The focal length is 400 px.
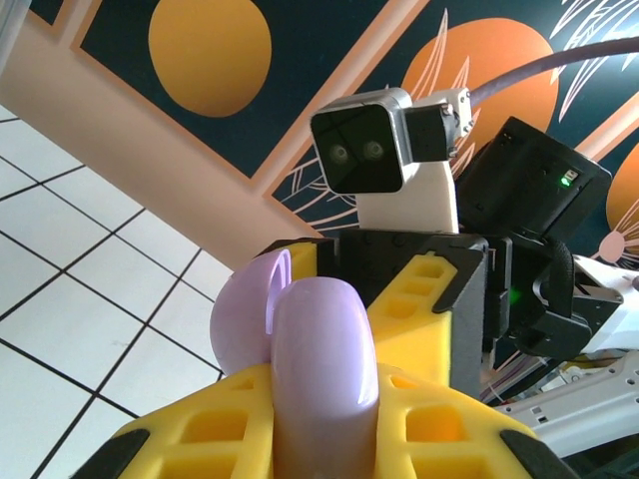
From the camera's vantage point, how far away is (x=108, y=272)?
1.462ft

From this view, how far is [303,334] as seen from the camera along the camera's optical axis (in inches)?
2.87

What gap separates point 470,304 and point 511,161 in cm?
12.0

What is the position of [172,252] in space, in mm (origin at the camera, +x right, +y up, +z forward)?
(-203, -16, 550)

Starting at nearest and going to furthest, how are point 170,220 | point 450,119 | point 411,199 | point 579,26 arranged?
1. point 450,119
2. point 411,199
3. point 579,26
4. point 170,220

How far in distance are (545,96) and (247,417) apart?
26.31 inches

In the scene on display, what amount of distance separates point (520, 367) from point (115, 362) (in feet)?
2.118

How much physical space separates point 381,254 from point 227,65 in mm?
491

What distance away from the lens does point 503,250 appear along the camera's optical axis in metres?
0.169

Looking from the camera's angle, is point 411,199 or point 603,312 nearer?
point 411,199

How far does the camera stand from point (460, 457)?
2.24 inches

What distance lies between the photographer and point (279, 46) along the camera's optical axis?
1.825 ft

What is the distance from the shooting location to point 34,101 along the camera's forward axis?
600 millimetres

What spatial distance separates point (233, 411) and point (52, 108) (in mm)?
703

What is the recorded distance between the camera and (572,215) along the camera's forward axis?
223mm

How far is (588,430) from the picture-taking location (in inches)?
14.53

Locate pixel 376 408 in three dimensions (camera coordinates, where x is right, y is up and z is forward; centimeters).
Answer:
(1.1, -3.0, 7.0)

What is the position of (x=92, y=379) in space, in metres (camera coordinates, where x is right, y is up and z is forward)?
(-0.199, -0.122, 0.345)

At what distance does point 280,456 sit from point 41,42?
2.347 ft

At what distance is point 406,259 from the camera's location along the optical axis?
179 millimetres

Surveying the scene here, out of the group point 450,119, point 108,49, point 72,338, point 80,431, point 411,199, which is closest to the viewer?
point 450,119

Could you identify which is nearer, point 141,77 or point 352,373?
point 352,373
